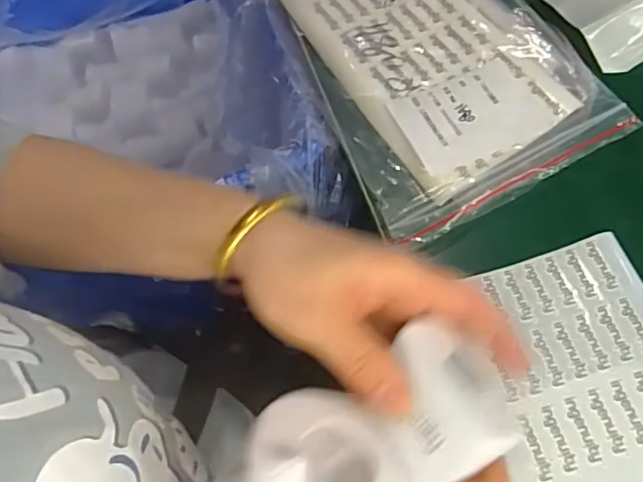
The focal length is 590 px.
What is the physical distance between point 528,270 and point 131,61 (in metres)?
0.684

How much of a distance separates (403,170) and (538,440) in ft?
0.640

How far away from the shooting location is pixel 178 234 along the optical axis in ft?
1.073

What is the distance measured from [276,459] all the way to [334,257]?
0.288 feet

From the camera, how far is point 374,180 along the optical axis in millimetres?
423

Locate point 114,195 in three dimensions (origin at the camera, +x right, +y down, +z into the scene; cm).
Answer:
(-11.2, -2.8, 34.5)

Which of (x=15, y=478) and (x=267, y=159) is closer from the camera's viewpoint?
(x=15, y=478)

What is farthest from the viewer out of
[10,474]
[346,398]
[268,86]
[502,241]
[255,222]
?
[268,86]

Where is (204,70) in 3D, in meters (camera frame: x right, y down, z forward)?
(-0.164, -0.247, 0.851)

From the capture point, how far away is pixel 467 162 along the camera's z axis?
1.321 ft

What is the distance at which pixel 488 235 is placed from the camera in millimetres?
393

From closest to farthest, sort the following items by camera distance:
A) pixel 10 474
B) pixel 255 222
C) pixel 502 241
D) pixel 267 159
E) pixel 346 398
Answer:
pixel 10 474
pixel 346 398
pixel 255 222
pixel 502 241
pixel 267 159

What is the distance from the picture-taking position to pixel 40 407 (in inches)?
10.03

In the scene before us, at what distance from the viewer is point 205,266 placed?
334 millimetres

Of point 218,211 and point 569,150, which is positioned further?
point 569,150

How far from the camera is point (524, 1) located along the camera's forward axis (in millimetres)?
454

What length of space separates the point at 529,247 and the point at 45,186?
0.989 ft

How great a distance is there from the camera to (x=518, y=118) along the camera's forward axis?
41.4 centimetres

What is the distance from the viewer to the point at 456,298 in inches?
11.04

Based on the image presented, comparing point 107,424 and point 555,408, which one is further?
point 555,408

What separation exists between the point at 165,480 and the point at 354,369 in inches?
3.91

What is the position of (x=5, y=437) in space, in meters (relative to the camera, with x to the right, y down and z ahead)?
(-0.111, 0.068, 0.240)
